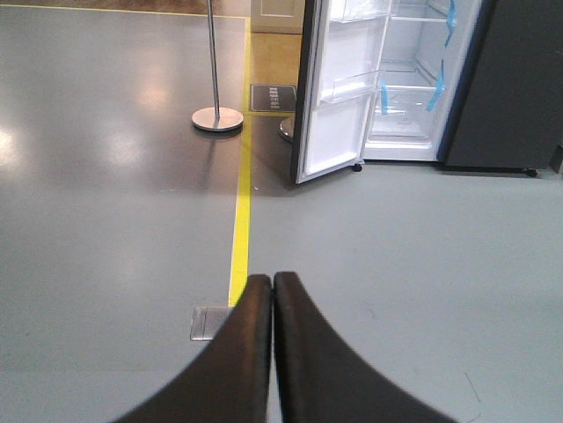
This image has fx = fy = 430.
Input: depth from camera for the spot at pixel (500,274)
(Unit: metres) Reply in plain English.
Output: Looks like 1.43 m.
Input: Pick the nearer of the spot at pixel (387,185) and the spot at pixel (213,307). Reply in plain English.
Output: The closer one is the spot at pixel (213,307).
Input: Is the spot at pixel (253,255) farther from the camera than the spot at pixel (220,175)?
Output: No.
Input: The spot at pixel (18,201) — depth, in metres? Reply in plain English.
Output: About 1.67 m.
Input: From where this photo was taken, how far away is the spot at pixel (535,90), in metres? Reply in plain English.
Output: It's about 1.77 m away.
